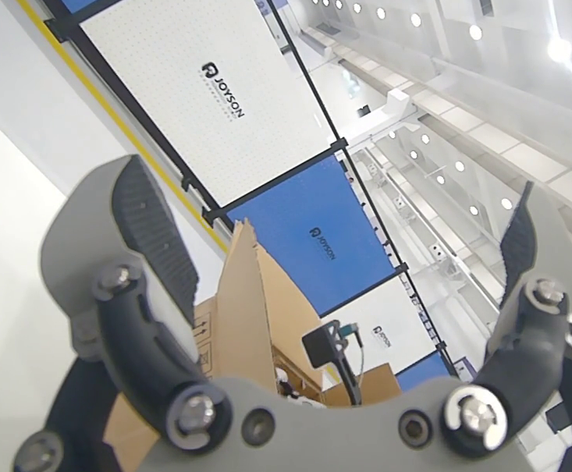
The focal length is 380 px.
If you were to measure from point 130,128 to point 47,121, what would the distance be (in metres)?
0.733

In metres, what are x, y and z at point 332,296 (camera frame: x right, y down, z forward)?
(0.437, 0.551, 3.590)

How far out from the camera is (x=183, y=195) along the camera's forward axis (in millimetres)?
2700

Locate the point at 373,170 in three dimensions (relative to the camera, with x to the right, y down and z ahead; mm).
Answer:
(2823, -2085, 11715)

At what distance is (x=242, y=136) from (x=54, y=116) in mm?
1136

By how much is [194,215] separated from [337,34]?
1166.8cm

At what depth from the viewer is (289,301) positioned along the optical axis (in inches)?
24.96

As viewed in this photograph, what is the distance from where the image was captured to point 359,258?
11.023ft

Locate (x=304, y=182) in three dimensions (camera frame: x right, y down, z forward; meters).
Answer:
(0.146, -0.403, 2.839)

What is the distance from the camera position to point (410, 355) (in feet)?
14.205

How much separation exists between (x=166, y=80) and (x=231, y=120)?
471mm

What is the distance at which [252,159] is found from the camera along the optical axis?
2.688 m

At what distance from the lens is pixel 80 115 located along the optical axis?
1946 mm

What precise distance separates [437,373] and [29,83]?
481.7cm

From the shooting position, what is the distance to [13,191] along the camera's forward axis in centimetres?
47.9

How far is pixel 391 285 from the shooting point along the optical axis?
11.861 ft

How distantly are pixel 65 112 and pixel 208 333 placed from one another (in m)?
1.850

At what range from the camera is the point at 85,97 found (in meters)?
2.069
